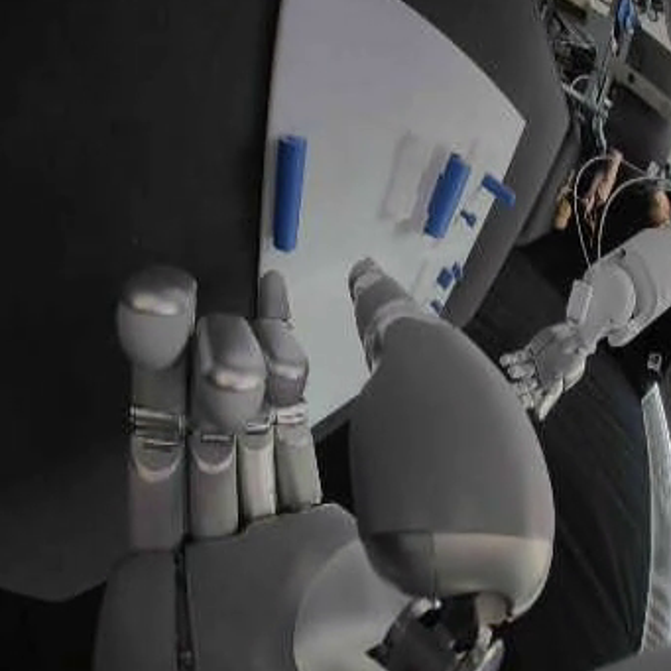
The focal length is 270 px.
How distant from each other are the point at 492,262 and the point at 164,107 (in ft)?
2.208

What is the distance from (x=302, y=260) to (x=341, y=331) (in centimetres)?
10.0

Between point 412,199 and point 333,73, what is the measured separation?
12.6 cm

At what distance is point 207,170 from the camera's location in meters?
0.108

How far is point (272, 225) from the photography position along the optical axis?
0.146 metres

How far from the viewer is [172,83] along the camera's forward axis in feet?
0.249

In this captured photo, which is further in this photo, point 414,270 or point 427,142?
point 414,270

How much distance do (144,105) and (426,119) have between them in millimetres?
187

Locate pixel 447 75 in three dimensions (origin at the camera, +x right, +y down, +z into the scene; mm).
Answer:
(90, -164, 161)

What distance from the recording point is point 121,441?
5.93 inches

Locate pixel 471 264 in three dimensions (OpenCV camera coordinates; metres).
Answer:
(0.257, -0.109, 0.458)

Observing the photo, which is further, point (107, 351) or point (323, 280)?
point (323, 280)

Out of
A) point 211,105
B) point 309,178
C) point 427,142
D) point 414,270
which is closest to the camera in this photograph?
point 211,105

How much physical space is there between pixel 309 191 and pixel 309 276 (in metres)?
0.054

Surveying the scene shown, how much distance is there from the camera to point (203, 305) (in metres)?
0.148

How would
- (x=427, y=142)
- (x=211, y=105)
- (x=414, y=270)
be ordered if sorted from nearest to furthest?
(x=211, y=105), (x=427, y=142), (x=414, y=270)

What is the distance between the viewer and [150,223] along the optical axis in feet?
0.333

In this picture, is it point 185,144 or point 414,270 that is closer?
point 185,144

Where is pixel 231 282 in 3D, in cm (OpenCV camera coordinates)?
(-6.4, -2.7, 15.4)

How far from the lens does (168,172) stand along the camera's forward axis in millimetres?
95

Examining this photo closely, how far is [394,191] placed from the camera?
19.9 cm

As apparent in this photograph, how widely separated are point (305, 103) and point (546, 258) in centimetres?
304.5

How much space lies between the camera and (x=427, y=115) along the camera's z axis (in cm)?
17.3
